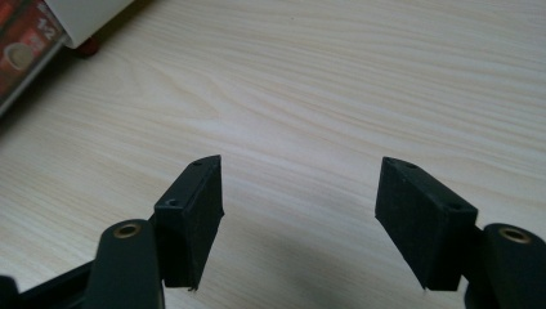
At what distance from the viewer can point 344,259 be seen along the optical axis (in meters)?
0.131

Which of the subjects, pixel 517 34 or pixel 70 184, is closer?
pixel 70 184

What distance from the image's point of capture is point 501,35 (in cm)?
21.9

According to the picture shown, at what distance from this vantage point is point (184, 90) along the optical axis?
0.608ft

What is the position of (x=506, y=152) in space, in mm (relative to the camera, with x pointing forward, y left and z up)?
(163, -137, 1)

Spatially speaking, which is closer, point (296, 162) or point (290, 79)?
point (296, 162)

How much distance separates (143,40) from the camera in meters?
0.212

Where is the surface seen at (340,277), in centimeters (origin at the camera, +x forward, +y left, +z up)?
(12.7, -3.1, -5.6)

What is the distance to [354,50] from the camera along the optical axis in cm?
20.8

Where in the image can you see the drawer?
[26,54]

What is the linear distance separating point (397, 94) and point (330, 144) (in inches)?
2.50

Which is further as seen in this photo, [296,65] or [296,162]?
[296,65]

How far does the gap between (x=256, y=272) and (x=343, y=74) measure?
14.1 cm

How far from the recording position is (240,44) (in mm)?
210

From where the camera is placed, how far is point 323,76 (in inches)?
7.61

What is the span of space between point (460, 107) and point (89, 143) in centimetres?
23.0

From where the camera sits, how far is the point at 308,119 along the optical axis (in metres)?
0.173

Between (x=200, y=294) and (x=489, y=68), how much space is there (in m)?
0.237
